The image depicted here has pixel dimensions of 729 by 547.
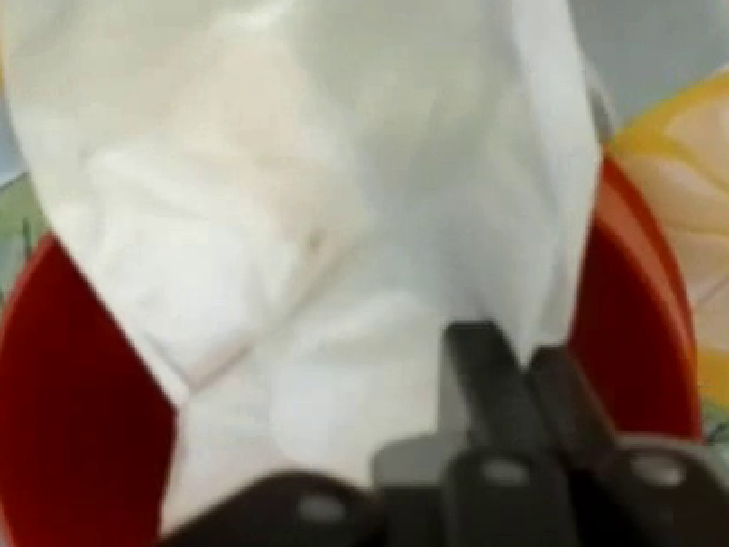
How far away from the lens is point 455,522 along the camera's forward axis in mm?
119

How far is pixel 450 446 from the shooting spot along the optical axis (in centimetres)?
14.8

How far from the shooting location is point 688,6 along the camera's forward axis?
0.253 m

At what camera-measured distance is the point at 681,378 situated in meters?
0.202

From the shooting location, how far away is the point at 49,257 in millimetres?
214

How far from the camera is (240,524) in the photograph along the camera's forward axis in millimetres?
116

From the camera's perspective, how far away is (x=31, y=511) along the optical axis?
0.232 metres

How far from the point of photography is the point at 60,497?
240 millimetres

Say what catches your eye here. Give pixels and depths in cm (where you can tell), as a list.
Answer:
- napkin (287, 58)
- lid (69, 423): 24.4 cm

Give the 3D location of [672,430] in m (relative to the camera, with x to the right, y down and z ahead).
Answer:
(0.047, 0.024, 0.207)
